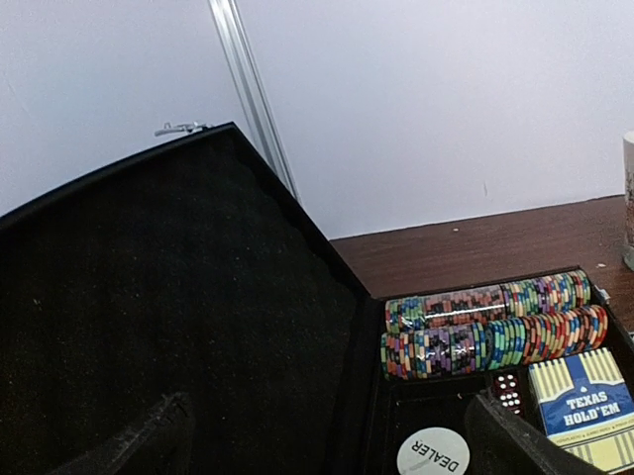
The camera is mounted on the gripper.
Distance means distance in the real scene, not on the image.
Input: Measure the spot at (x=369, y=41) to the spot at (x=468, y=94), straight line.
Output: 159 millimetres
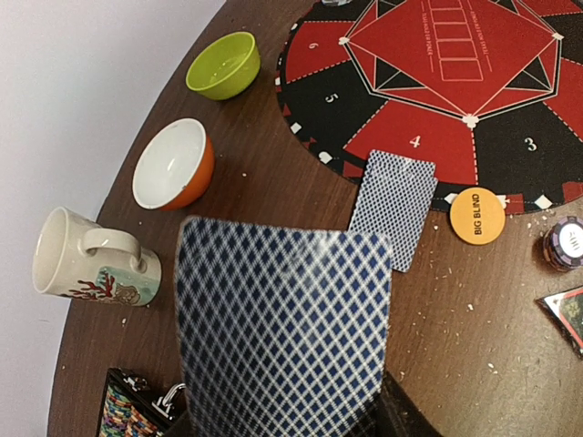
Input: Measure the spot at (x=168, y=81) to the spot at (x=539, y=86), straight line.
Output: 594 millimetres
